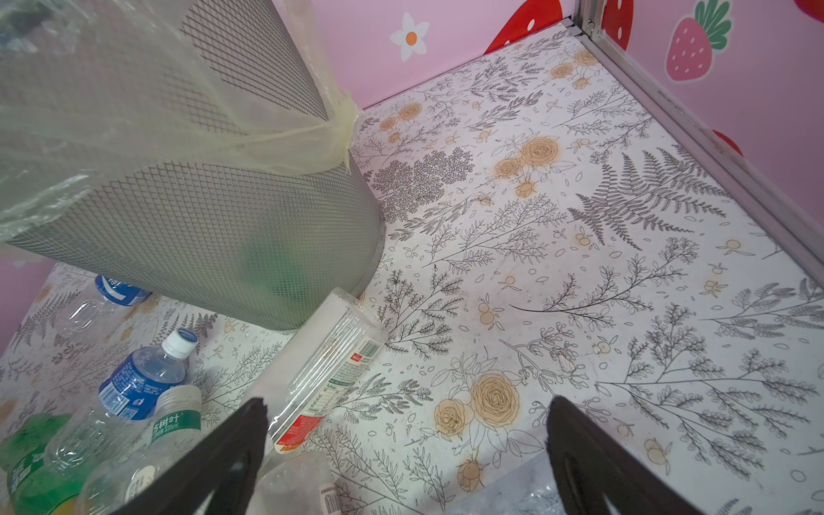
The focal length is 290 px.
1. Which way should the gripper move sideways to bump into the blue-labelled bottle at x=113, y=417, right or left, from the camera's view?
left
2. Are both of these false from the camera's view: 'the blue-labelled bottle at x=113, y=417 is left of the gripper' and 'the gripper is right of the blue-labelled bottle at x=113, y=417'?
no
